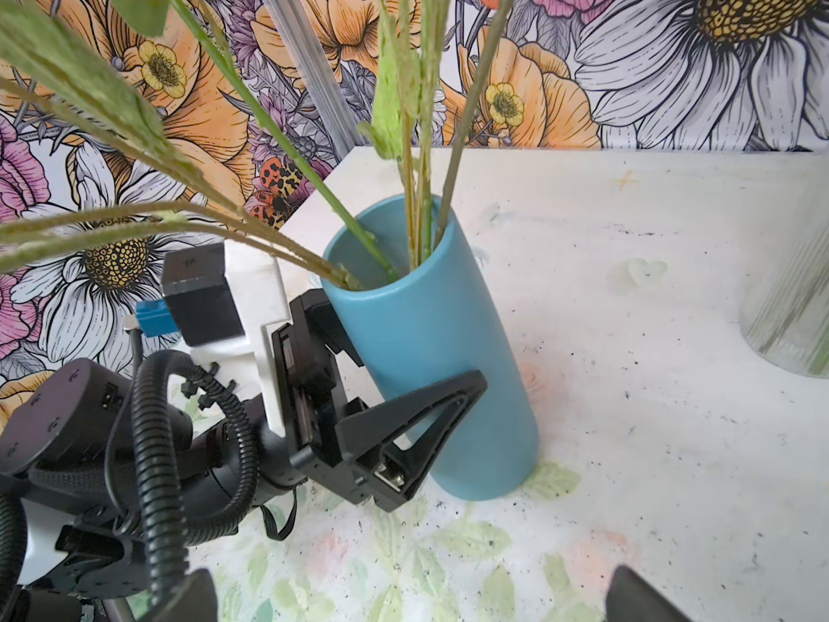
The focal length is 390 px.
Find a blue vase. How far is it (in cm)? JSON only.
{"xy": [423, 327], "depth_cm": 18.9}
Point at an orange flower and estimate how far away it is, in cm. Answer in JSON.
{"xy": [533, 111], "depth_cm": 55.1}
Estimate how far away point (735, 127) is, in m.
0.429
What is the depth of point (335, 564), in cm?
34.4
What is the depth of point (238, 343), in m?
0.177
